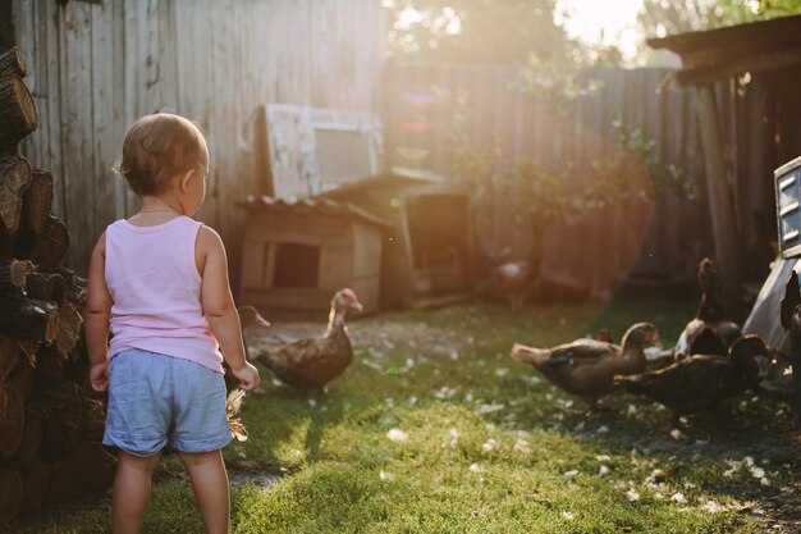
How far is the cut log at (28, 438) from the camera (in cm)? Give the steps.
Edge pixels: (38, 416), (24, 467)
Real size ≈ 21.1 cm
Size in the image = √((38 − 24)² + (467 − 416)²) = 53 px
Focal length ≈ 850 px
Depth = focal length × real size ÷ size in the image = 850 × 21.1 ÷ 53 = 338.4 cm
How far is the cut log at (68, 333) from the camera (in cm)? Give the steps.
Edge pixels: (73, 304), (62, 359)
Real size ≈ 23.2 cm
Size in the image = √((73 − 62)² + (359 − 304)²) = 56 px
Depth = focal length × real size ÷ size in the image = 850 × 23.2 ÷ 56 = 352.1 cm
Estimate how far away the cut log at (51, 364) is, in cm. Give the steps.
Edge pixels: (51, 346), (51, 382)
Real size ≈ 15.4 cm
Size in the image = 382 − 346 = 36 px
Depth = focal length × real size ÷ size in the image = 850 × 15.4 ÷ 36 = 363.6 cm
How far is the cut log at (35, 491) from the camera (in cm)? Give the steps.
Edge pixels: (37, 461), (35, 513)
Real size ≈ 21.5 cm
Size in the image = √((37 − 35)² + (513 − 461)²) = 52 px
Depth = focal length × real size ÷ size in the image = 850 × 21.5 ÷ 52 = 351.4 cm
